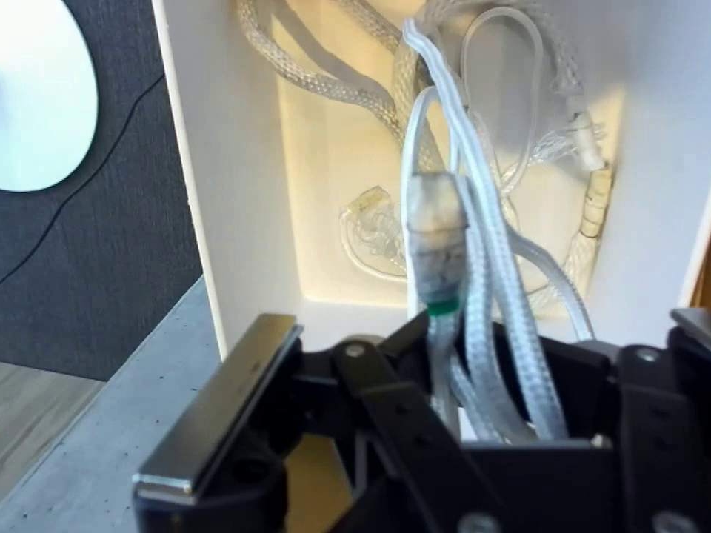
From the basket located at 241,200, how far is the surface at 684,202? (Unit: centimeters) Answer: 28.7
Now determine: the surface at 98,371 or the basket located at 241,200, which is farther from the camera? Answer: surface at 98,371
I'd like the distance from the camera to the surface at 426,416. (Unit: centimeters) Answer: 9.5
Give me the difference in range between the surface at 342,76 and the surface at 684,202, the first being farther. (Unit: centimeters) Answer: 14.3
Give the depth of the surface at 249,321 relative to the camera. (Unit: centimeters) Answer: 43.5
